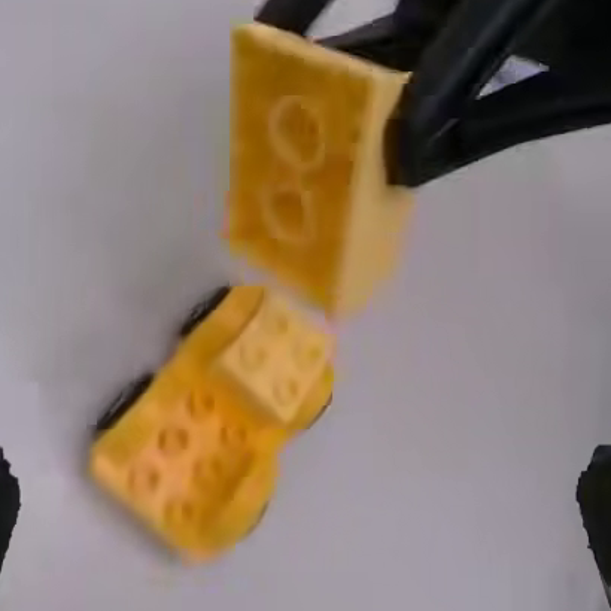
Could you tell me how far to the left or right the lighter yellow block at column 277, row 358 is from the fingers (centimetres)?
left by 0.5 centimeters
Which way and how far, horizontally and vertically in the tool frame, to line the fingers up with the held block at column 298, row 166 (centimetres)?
right by 0.1 centimeters and up by 4.4 centimeters
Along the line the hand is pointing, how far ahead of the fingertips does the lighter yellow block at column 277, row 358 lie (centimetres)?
10.3 centimeters
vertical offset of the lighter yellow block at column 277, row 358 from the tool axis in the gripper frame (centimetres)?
down by 4.8 centimeters
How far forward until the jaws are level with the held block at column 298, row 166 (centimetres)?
2.8 centimeters
